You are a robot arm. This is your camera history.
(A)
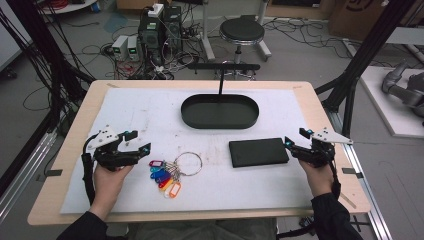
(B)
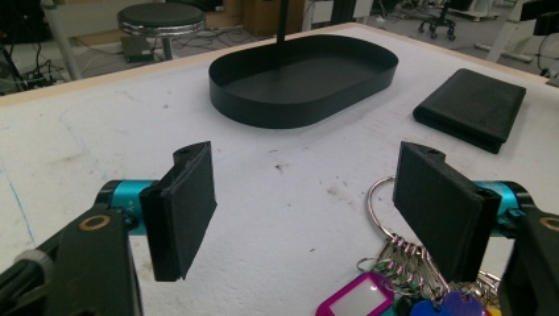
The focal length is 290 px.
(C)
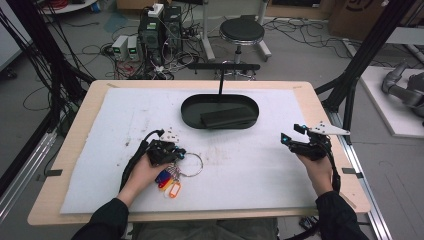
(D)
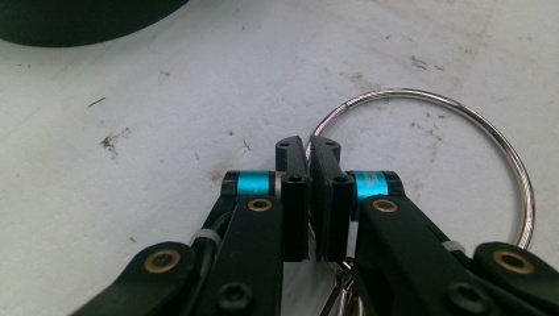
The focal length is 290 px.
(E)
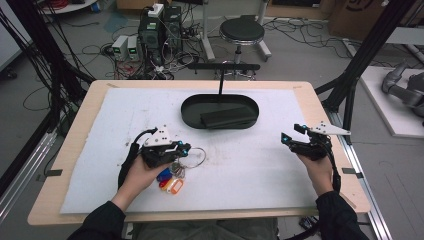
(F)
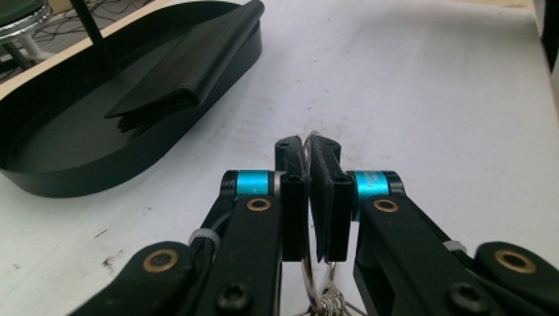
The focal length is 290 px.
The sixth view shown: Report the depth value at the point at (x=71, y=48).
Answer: 0.406 m
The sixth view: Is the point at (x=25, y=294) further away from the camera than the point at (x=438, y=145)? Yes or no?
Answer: No
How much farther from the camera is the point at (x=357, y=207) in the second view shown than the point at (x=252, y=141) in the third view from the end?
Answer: 0.101 m
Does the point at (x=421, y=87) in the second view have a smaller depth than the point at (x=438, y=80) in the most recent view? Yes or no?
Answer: No
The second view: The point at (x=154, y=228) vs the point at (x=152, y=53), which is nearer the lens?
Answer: The point at (x=154, y=228)
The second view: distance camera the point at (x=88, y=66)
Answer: 1.754 m
